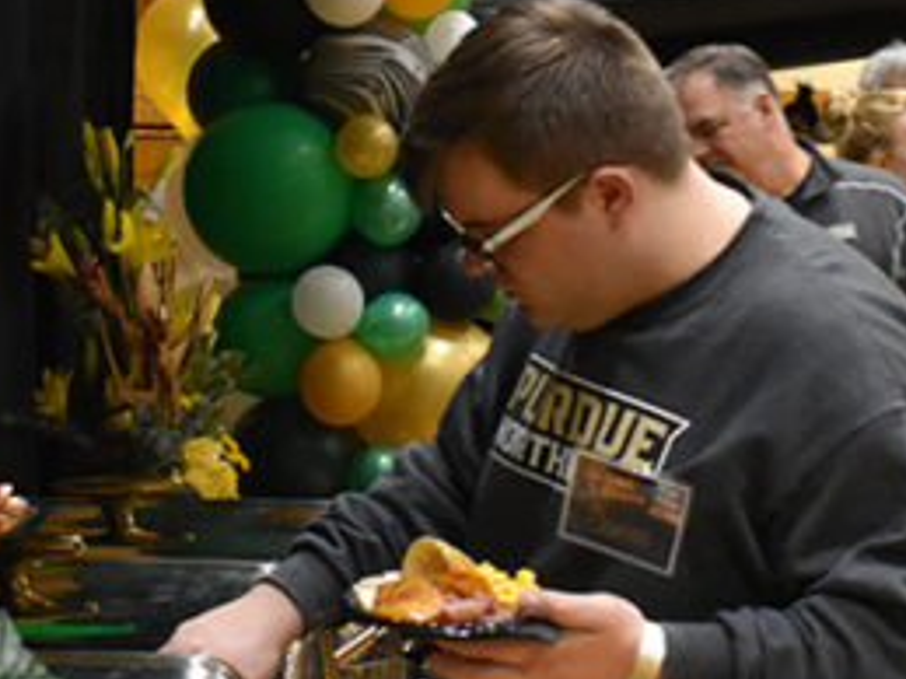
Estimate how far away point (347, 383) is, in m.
3.727
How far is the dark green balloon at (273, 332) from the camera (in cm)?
376.6
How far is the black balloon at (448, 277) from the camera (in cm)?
386.9
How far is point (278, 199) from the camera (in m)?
3.697
